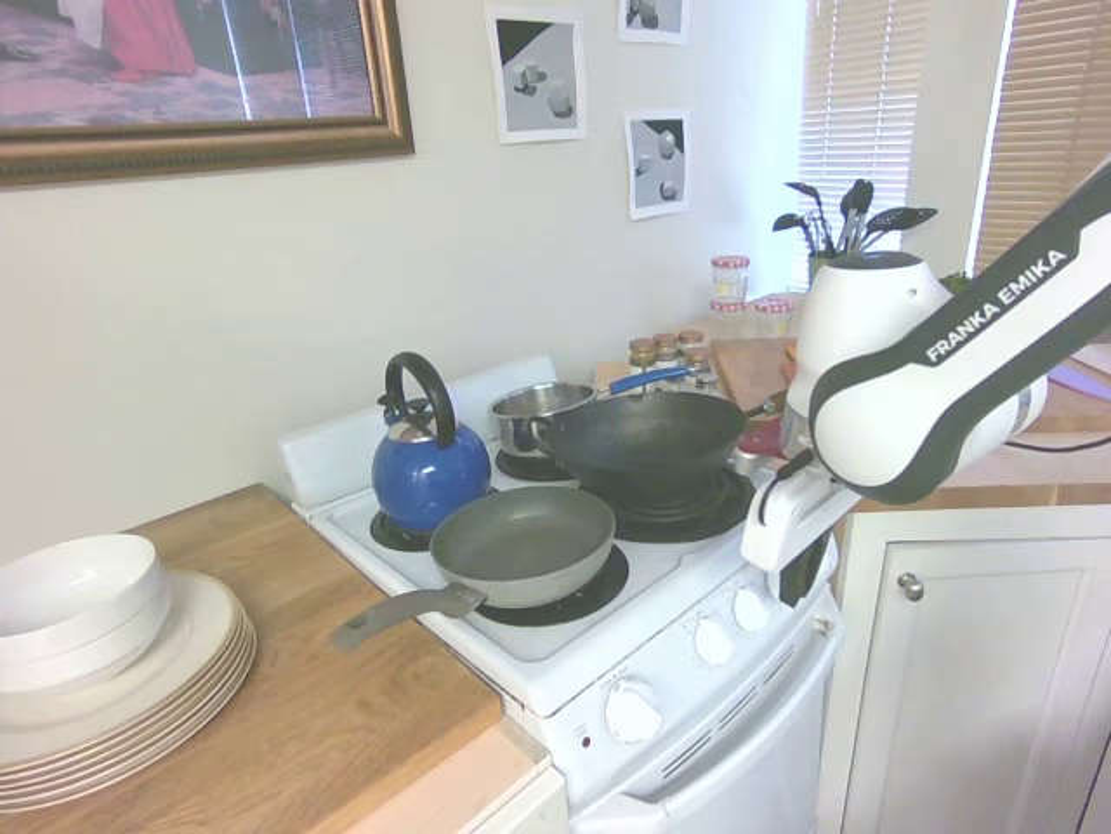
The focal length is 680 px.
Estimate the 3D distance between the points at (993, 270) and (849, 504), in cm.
32.9
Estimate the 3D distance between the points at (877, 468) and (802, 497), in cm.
13.7
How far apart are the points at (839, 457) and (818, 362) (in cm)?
12.0
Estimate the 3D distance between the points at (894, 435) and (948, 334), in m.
0.067
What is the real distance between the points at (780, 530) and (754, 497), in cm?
3.3
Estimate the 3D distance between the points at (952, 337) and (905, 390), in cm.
4.0
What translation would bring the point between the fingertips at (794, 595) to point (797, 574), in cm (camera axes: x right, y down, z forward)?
-0.8, -2.8, -3.1
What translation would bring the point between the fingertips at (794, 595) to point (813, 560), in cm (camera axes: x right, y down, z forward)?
0.6, -4.3, -3.5
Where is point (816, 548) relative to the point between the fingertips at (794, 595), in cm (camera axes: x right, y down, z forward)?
0.7, -5.6, -4.2
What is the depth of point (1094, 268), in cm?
33.1
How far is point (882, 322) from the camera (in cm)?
50.4
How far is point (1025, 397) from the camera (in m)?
0.453
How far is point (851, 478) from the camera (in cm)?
44.6
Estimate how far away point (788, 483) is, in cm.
56.4
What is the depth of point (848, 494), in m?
0.634
